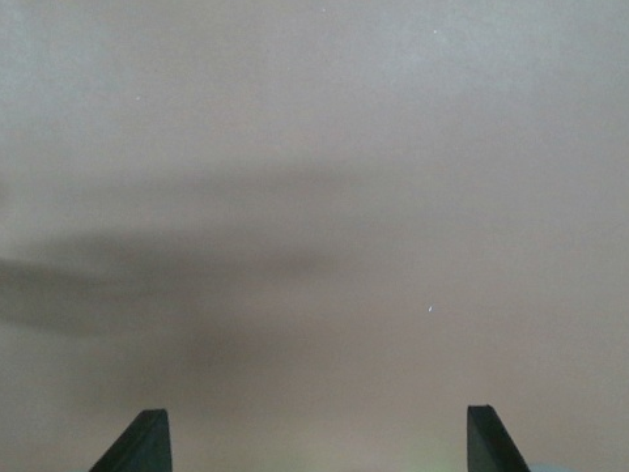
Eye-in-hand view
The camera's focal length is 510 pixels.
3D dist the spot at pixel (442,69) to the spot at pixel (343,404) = 44.8 centimetres
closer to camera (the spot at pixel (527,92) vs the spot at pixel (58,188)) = the spot at pixel (527,92)
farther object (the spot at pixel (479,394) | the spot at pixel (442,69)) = the spot at pixel (479,394)
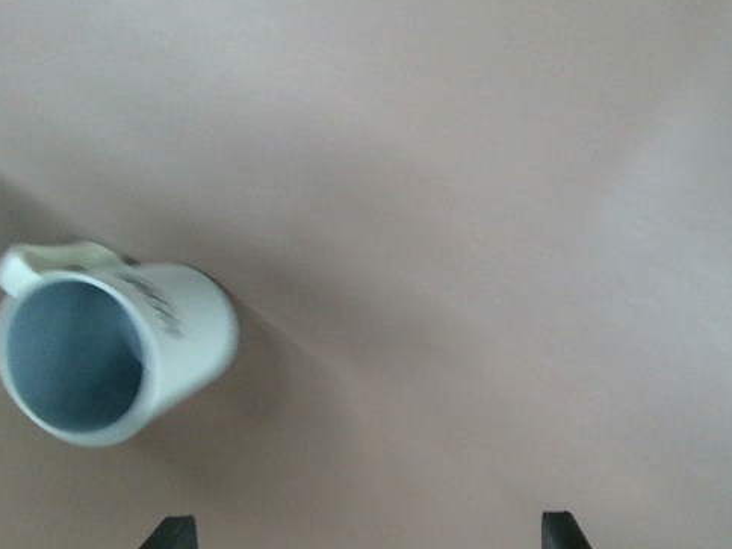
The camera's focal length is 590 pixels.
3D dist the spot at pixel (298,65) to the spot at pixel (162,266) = 13.7 centimetres
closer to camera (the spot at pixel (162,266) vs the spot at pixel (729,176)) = the spot at pixel (729,176)
